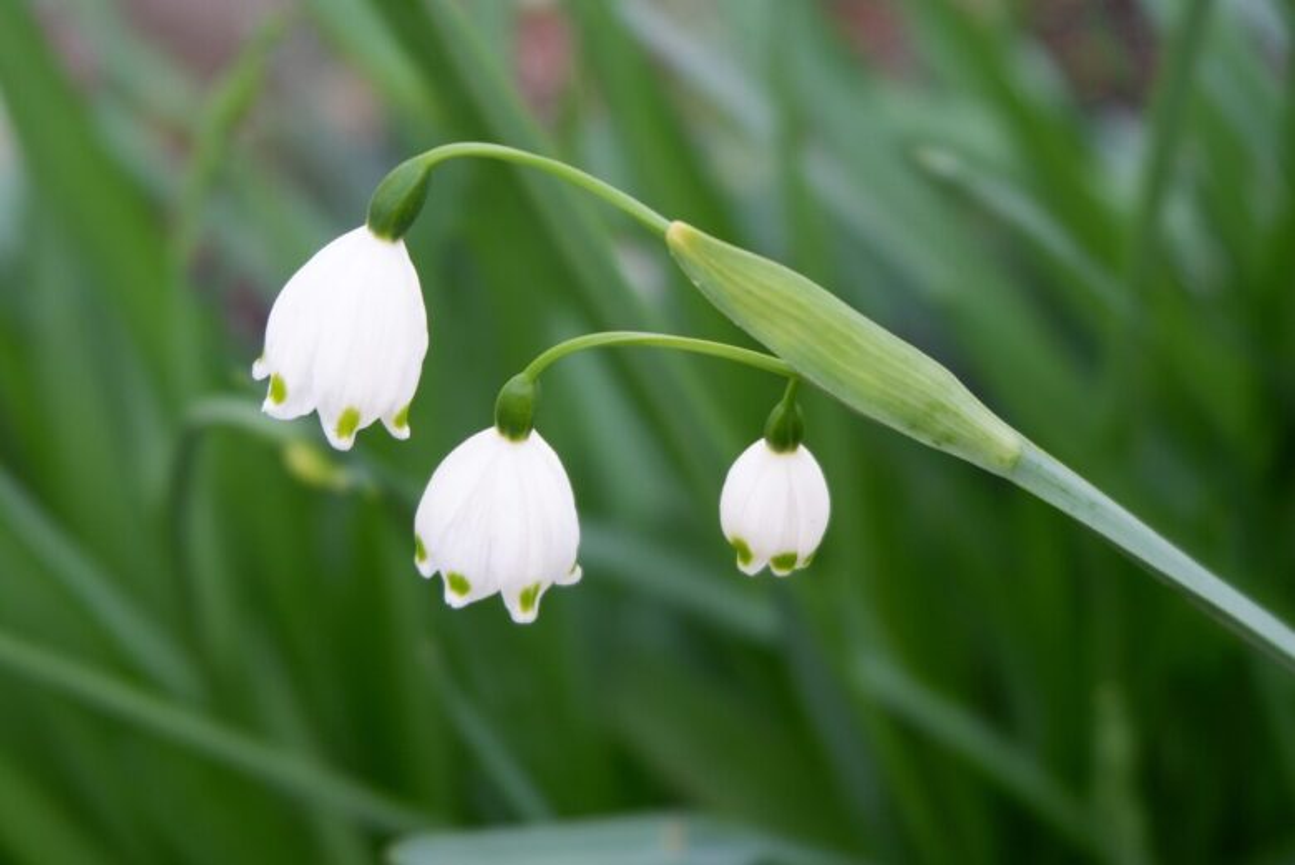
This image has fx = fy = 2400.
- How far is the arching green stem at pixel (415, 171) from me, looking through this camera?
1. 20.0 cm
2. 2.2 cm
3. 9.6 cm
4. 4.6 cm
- 1.
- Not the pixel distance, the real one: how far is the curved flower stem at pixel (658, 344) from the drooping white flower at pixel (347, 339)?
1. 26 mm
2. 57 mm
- 1.
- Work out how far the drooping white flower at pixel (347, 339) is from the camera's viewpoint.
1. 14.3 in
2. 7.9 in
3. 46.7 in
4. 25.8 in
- 2.
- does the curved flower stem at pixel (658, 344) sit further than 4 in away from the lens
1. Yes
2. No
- 1.
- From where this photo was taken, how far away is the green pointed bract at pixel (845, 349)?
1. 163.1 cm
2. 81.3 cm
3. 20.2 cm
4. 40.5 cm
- 3.
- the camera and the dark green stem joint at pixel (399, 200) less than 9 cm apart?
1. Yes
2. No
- 2.
